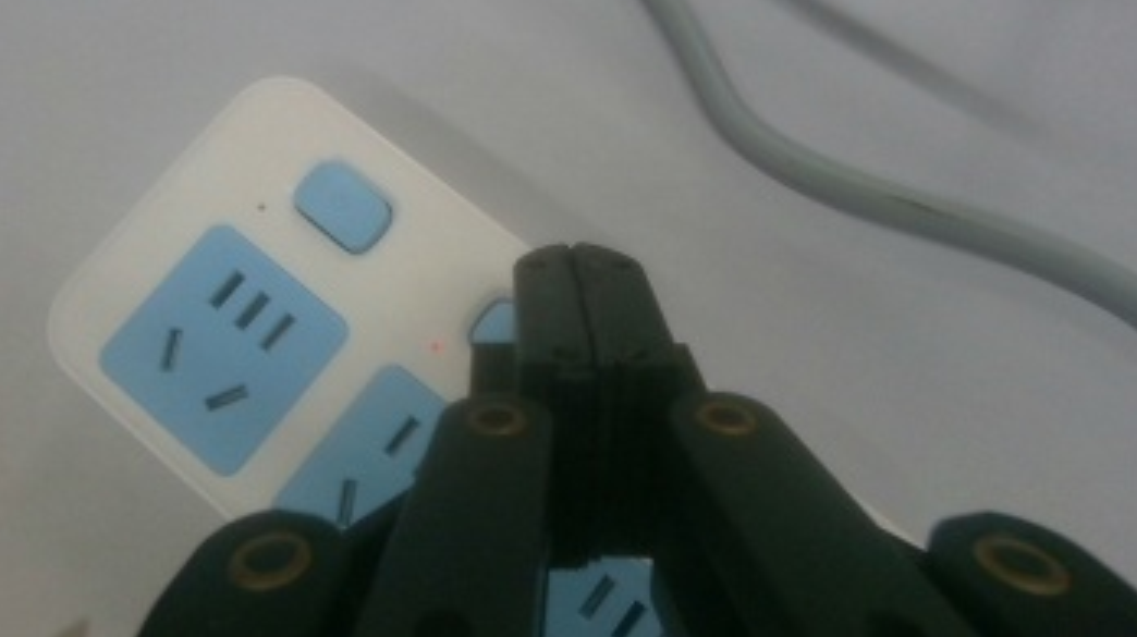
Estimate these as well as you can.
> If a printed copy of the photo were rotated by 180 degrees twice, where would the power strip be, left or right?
left
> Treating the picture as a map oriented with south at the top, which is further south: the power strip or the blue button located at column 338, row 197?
the blue button
